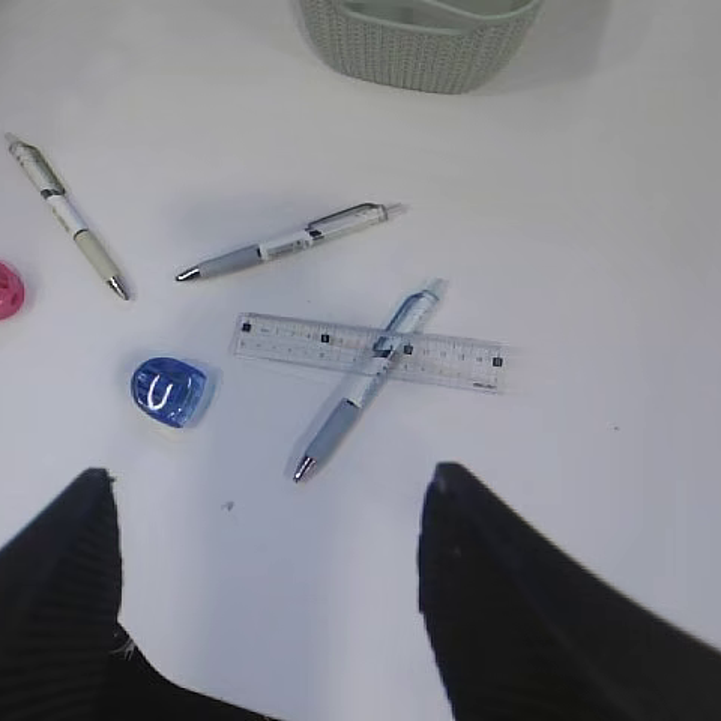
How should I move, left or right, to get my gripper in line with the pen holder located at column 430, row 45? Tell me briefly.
right
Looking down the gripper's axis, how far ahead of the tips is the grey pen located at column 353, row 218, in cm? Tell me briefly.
34.8 cm ahead.
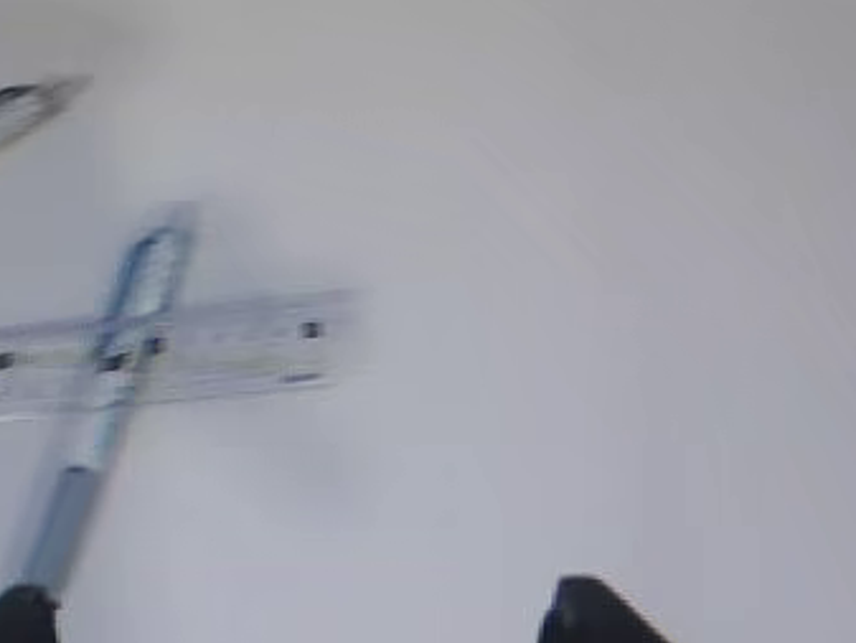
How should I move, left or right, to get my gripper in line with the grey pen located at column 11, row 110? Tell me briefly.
left
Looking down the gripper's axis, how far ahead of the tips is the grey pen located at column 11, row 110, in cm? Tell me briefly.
30.9 cm ahead.
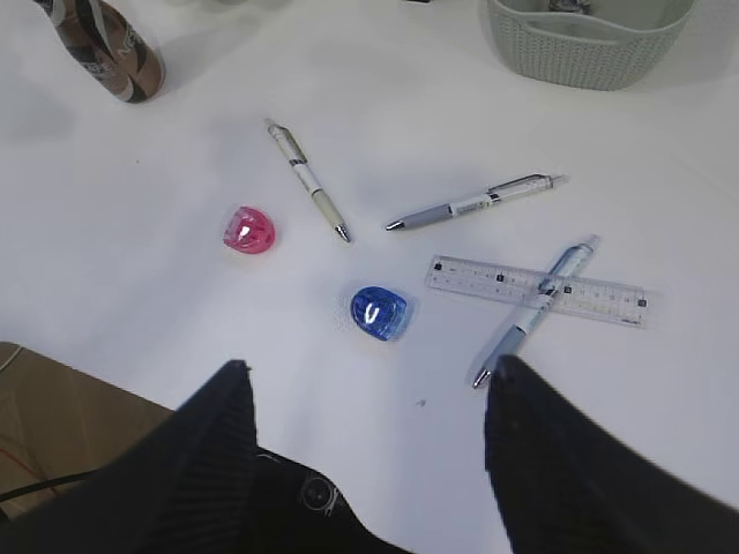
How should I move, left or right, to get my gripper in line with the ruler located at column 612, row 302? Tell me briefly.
right
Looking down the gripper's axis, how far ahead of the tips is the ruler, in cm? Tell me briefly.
25.8 cm ahead.
